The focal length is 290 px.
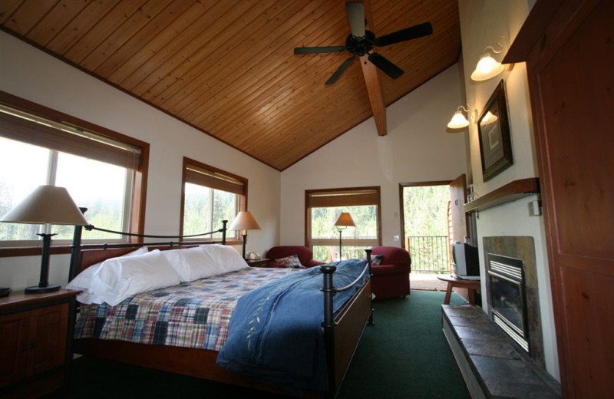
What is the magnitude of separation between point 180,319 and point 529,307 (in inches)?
91.5

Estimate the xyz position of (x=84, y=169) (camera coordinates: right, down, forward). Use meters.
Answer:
(-2.12, -0.29, 2.74)

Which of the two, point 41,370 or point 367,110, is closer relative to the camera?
point 41,370

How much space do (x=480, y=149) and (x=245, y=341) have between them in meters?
2.79

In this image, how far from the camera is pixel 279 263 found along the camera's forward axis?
205 inches

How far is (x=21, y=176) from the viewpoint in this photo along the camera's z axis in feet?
7.57

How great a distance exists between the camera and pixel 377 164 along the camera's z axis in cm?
592

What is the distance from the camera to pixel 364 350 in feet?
8.85

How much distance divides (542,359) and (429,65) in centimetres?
498

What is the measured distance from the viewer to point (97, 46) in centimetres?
250

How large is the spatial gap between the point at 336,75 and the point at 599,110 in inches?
99.7

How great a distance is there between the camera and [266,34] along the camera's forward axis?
3172 millimetres

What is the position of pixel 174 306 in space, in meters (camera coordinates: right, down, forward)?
(-0.92, 0.74, 1.99)

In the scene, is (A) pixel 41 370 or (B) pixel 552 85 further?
(A) pixel 41 370

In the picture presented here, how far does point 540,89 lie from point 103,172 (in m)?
3.60

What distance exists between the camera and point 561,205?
1.39 meters

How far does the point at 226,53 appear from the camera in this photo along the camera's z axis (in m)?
3.14

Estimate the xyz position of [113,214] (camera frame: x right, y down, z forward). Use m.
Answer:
(-2.00, 0.15, 2.98)

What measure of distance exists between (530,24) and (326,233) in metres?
5.10

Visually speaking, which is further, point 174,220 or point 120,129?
point 174,220

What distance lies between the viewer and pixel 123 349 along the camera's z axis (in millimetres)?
2113

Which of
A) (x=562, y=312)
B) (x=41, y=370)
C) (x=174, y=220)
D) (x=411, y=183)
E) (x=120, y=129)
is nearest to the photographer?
(x=562, y=312)

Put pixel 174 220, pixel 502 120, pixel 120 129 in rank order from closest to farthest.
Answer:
pixel 502 120 → pixel 120 129 → pixel 174 220
